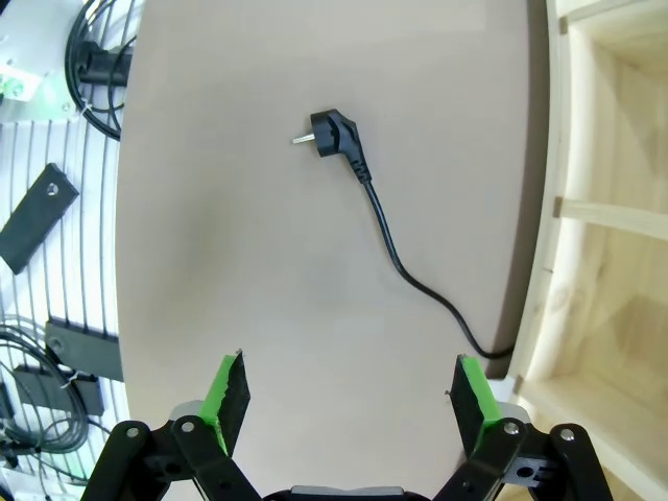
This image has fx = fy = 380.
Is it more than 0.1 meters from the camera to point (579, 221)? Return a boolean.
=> True
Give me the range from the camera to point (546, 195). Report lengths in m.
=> 0.326 meters.
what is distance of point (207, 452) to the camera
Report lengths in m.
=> 0.084 meters.
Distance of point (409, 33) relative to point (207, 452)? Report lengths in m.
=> 0.362 meters.
